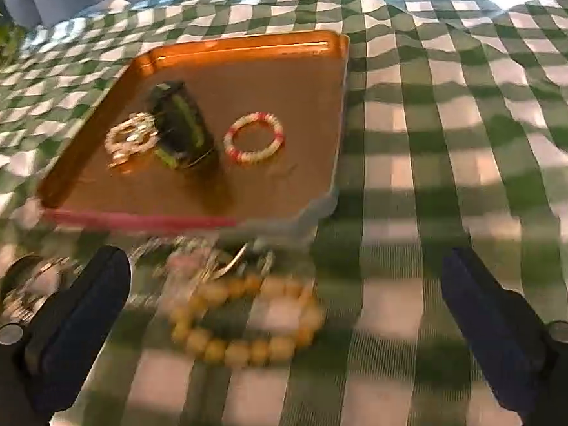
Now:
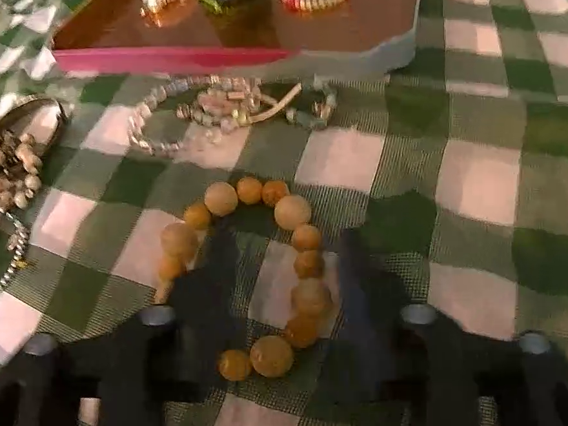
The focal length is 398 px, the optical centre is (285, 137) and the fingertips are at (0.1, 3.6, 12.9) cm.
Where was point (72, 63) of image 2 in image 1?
[59, 219]
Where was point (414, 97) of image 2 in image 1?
[335, 254]
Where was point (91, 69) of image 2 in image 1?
[76, 225]
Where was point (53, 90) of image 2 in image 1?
[48, 245]
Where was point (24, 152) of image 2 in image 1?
[35, 303]
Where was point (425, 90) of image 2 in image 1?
[344, 244]
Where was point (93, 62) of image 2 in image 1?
[77, 221]
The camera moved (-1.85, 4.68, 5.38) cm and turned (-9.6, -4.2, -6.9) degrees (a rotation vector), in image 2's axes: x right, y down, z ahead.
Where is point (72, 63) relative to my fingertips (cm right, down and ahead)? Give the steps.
Match in image 1: (59, 219)
Lens distortion: too large to triangulate
Depth by eye: about 23.8 cm
Right of the camera: about -14.4 cm
Down from the camera: about -5.0 cm
From the fingertips = (right, down, depth) - fingertips = (-14.4, -5.0, 23.8) - (0.1, 3.6, 12.9) = (-14.5, -8.6, 10.9) cm
Would the fingertips close on that exact spot? no
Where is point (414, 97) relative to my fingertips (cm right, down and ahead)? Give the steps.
Match in image 1: (335, 254)
Lens distortion: small
Corrected for the turn = (335, 254) rotated by (9.6, 4.2, 6.9) degrees = (352, 192)
Shift in y = 192 - 97 = 95 px
Pixels from centre = 192 - 137 = 55 px
Depth = (focal length * move down - pixels from centre * move ahead) / shift = (398 * 4.68 - 55 * 5.38) / 95 = (1862.64 - 295.9) / 95 = 1566.74 / 95 = 16.5 cm
Right of the camera: about 5.6 cm
Down from the camera: about -1.7 cm
From the fingertips = (right, down, depth) - fingertips = (5.6, -1.7, 16.5) - (0.1, 3.6, 12.9) = (5.5, -5.3, 3.6) cm
Would the fingertips close on that exact spot? no
